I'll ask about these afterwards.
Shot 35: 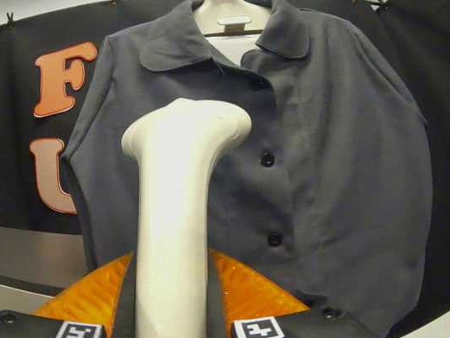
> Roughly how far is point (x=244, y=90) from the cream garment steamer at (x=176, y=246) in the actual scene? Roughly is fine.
243 mm
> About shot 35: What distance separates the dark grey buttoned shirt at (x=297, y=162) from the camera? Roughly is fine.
300 mm
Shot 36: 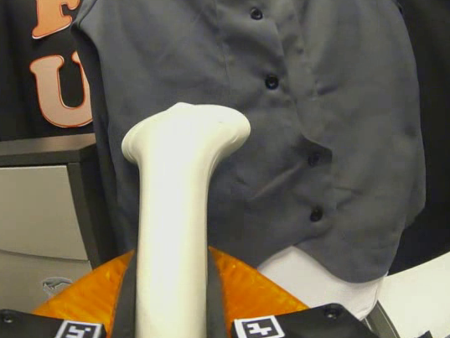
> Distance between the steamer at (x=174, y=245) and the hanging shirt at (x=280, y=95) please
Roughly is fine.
248 mm
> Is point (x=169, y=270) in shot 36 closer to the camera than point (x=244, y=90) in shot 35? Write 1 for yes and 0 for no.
1
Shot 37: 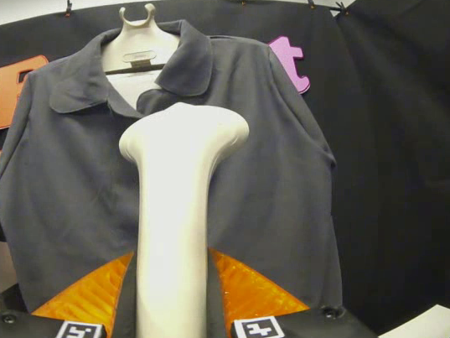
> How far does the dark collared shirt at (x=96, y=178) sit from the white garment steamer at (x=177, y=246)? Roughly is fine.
242 mm
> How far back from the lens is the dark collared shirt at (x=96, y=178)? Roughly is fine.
313 mm
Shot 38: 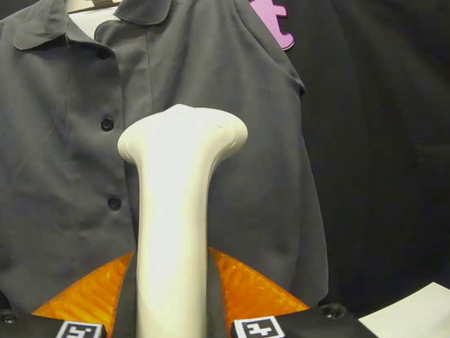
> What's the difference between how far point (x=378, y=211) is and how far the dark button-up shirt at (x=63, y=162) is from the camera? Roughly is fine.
788 mm
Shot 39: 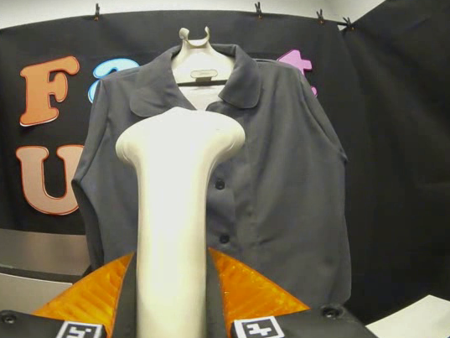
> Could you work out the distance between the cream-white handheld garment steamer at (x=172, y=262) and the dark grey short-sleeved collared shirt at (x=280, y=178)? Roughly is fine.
370 mm
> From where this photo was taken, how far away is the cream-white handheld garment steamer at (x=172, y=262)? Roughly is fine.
110 mm
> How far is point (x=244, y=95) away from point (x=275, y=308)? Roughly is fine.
430 mm
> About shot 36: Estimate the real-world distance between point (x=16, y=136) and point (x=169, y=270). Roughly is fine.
1177 mm
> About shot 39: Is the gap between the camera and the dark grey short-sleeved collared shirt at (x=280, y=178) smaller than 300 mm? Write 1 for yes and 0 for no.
0
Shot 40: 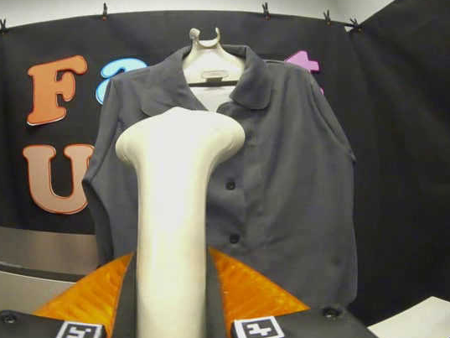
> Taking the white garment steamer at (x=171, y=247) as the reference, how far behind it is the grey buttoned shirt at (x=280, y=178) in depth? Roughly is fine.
345 mm
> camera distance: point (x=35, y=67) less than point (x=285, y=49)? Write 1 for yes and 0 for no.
1
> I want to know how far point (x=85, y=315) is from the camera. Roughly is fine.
76 mm
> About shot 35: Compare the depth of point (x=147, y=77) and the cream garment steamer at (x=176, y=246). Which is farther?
point (x=147, y=77)
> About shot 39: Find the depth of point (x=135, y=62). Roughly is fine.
1061 mm
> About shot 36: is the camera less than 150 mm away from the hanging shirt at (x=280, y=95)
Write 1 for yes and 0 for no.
0
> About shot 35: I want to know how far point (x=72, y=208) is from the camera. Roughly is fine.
889 mm
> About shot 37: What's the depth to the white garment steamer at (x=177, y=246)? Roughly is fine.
115 mm
